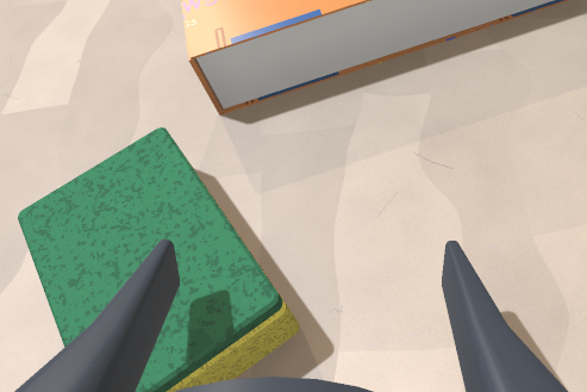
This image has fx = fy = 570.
The approach-axis offset between the TCP and the sponge @ (119, 234) is 1 in.
Moving straight along its axis, the tool tip reaches the level of the spot at pixel (268, 149) after 3 in.
